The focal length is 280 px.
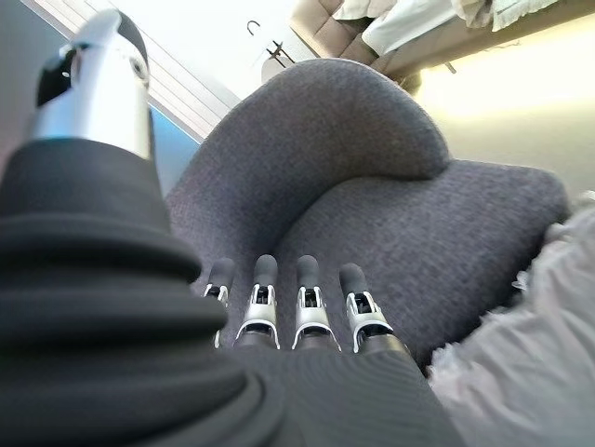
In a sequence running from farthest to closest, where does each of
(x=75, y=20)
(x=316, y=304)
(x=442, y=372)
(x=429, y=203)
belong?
1. (x=75, y=20)
2. (x=429, y=203)
3. (x=442, y=372)
4. (x=316, y=304)

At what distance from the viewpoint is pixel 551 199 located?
357 millimetres

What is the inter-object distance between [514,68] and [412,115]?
0.977m

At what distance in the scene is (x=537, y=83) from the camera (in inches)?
36.16

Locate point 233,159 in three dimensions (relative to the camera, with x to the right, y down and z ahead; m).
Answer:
(-0.116, -0.203, 0.813)

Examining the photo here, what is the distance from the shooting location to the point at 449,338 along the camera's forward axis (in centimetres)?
37.8

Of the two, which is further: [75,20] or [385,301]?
[75,20]

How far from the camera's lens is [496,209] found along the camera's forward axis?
15.22 inches

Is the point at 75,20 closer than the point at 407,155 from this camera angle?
No

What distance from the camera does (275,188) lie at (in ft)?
2.749

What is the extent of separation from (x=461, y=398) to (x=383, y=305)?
5.65 inches

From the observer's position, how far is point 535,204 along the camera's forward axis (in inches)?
14.29

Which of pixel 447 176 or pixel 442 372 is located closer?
pixel 442 372

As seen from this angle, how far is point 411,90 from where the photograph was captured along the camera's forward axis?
1619mm

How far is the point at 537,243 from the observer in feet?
1.172

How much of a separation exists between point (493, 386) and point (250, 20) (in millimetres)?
2166

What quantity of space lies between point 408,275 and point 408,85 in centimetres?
165.8

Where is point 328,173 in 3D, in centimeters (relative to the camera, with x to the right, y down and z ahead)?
(16.3, -15.9, 80.1)

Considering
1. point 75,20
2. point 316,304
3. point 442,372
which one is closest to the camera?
point 316,304

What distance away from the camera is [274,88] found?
742mm

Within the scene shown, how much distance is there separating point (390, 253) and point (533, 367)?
0.230 m

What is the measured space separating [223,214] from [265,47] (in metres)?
1.588

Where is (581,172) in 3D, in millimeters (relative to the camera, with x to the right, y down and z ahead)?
(773, -140, 662)
